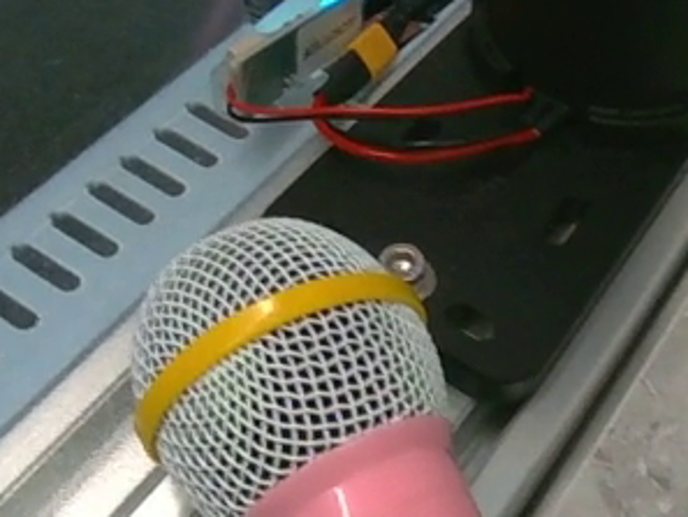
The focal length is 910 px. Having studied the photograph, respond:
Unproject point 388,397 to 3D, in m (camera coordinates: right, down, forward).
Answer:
(0.007, 0.021, 0.138)

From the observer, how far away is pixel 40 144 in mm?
227

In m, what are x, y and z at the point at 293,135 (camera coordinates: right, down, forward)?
(-0.012, -0.029, 0.227)

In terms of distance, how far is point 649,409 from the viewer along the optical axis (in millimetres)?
180

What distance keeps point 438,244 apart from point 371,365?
0.064m

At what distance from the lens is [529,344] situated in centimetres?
18.2

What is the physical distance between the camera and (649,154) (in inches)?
8.31

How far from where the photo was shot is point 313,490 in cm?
13.2

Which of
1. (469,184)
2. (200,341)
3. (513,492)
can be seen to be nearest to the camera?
(200,341)

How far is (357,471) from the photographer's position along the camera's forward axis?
5.21 inches

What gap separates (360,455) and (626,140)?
117 mm

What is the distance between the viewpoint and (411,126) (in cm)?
21.5

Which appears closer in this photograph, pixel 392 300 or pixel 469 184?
pixel 392 300

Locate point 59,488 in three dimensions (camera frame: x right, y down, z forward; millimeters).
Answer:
(-52, 43, 175)

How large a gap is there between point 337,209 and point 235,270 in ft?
0.199

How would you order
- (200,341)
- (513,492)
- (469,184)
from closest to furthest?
(200,341) < (513,492) < (469,184)

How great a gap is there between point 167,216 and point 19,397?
0.166ft

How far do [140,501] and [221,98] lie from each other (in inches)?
4.11

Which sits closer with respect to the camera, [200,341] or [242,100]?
[200,341]

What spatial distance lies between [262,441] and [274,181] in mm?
95

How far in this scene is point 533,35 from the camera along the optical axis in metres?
0.202

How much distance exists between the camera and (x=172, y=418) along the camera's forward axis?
0.467 ft
